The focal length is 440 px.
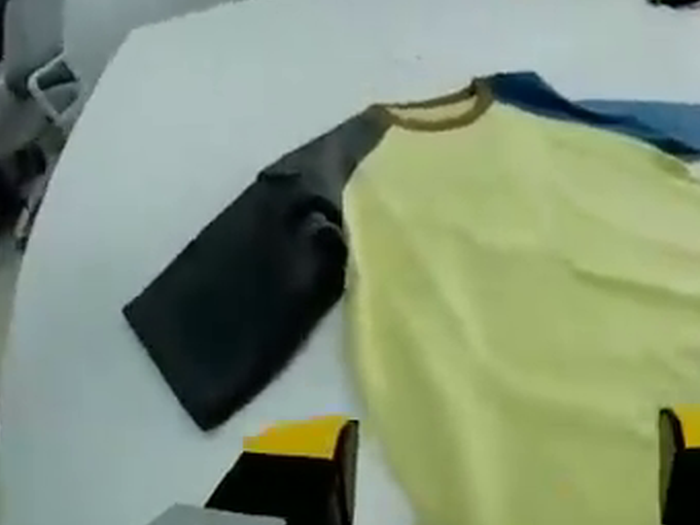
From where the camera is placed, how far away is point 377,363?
23.3 centimetres

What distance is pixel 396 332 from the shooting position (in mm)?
244

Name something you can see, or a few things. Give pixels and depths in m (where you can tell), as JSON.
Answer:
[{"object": "white table", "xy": [227, 79], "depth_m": 0.535}, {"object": "grey chair", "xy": [31, 38]}, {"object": "blue sleeve", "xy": [659, 120], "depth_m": 0.383}, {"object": "dark grey sleeve", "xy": [258, 274], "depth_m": 0.281}]

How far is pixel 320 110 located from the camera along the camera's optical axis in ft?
1.453

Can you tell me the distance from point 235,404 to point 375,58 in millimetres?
465

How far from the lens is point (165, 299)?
0.921 feet

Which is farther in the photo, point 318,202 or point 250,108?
point 250,108

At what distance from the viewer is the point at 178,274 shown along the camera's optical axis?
0.295 metres

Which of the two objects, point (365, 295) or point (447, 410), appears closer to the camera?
point (447, 410)

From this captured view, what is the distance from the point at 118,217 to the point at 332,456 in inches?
13.70

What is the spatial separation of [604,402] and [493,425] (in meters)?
0.063

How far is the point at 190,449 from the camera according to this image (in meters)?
0.215

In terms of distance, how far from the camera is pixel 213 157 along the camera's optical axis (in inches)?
15.83

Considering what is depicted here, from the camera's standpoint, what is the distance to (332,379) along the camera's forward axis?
0.772 feet

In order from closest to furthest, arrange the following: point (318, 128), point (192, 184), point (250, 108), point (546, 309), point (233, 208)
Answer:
1. point (546, 309)
2. point (233, 208)
3. point (192, 184)
4. point (318, 128)
5. point (250, 108)

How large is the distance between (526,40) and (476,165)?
0.381 m

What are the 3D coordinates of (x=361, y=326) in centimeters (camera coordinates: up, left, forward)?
(-3.5, -0.6, 24.5)

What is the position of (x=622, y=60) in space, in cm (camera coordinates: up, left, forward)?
(31.1, -40.0, 51.8)
